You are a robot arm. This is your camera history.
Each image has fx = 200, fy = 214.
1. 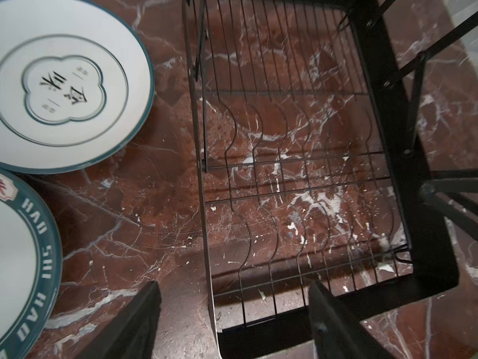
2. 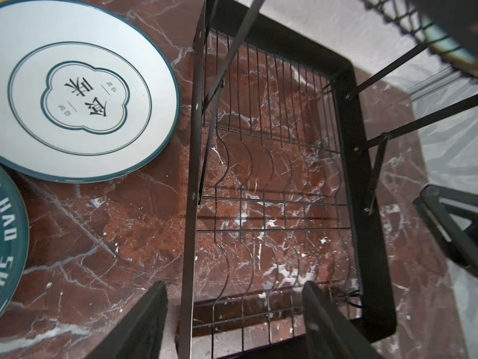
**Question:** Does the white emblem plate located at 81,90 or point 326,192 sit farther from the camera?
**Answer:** point 326,192

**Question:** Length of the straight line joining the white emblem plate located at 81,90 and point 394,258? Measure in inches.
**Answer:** 23.2 inches

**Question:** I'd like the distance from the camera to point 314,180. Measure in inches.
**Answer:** 14.3 inches

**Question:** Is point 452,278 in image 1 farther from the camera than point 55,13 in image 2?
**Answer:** yep

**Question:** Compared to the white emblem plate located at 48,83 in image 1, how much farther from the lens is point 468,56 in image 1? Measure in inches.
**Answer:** 9.3 inches

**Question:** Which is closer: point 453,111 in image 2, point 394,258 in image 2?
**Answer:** point 453,111 in image 2

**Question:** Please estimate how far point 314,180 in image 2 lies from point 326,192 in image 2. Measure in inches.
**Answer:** 1.2 inches

